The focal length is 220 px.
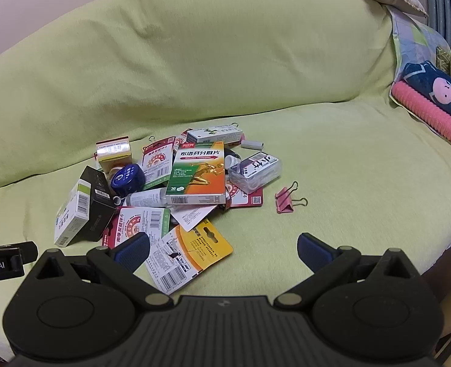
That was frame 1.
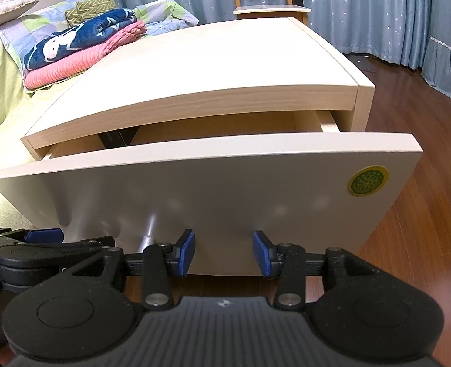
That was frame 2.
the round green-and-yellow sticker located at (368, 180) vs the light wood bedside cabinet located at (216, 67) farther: The light wood bedside cabinet.
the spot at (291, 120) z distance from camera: 311 mm.
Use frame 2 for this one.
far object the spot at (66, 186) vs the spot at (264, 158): The spot at (66, 186).
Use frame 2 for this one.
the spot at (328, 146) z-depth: 93 mm.
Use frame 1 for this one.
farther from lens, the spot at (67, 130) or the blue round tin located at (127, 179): The spot at (67, 130).
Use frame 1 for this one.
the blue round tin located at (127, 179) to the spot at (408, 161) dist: 605 mm.
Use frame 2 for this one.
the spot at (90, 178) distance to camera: 117 mm.
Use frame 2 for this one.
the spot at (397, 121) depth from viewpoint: 806 mm.
